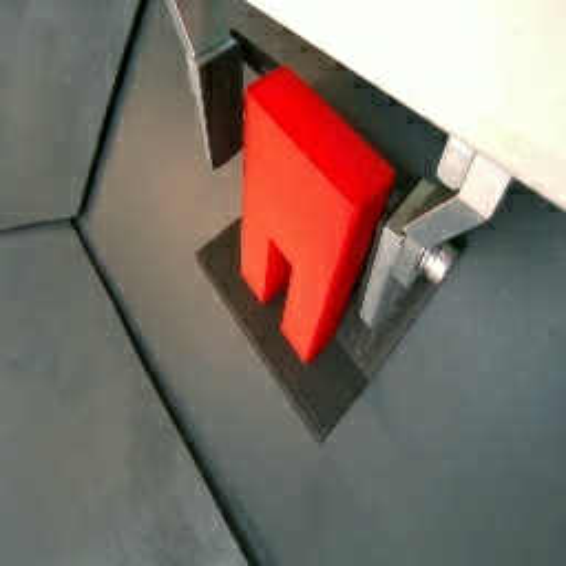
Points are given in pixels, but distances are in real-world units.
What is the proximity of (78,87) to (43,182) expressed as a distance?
0.283ft

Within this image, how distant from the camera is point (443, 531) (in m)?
0.19

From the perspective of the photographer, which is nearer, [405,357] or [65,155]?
[405,357]

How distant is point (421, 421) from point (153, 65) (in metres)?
0.29

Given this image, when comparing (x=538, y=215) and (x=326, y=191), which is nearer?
(x=326, y=191)

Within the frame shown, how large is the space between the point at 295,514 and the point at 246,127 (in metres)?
0.20

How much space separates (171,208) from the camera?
292 mm

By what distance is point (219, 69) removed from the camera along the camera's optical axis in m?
0.14

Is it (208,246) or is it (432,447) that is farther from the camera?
(208,246)

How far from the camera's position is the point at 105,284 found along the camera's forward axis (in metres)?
0.35

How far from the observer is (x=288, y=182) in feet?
0.47

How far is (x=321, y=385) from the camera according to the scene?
19.9 cm

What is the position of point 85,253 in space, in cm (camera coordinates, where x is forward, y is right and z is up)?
(35.7, -19.9, 2.3)

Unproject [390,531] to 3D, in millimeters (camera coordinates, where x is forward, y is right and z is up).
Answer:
(208, 69, -114)

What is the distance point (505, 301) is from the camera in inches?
6.66

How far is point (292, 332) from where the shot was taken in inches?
7.81

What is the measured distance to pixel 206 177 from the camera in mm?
269

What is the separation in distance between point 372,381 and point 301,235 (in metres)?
0.10

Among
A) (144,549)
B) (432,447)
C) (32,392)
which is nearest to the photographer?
(432,447)

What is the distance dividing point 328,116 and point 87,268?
303 millimetres

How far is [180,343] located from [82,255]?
14.5 cm

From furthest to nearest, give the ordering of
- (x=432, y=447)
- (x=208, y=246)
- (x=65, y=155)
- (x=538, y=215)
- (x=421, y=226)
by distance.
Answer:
(x=65, y=155) → (x=208, y=246) → (x=432, y=447) → (x=538, y=215) → (x=421, y=226)

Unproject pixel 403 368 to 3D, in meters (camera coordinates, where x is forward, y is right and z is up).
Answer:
(0.198, 0.073, -0.037)
